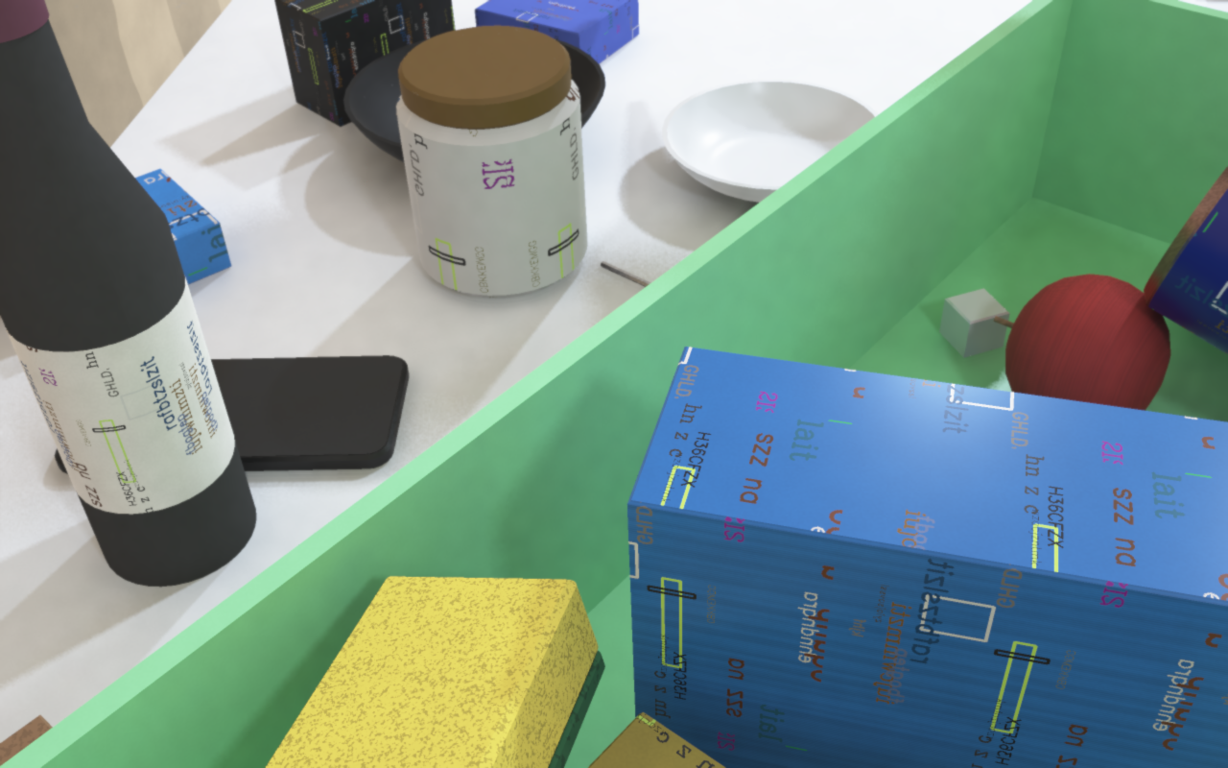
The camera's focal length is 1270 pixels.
* **deeper object, the bowl at pixel column 759, row 132 vs the cube at pixel column 973, row 323:** bowl
* **est. distance the cube at pixel column 973, row 323 to the jar at pixel column 493, row 159 (mm):** 224
* **the point at column 243, row 38 distance to camera (mm):** 862
* **the point at column 38, row 10/the point at column 497, row 341 farther from lens:** point at column 497, row 341
* **farther of the point at column 944, row 14 and the jar at pixel column 493, row 159:** point at column 944, row 14
* **the point at column 1214, row 652 camera depth (mm):** 272
* **the point at column 209, row 390 range from camera (mm):** 459
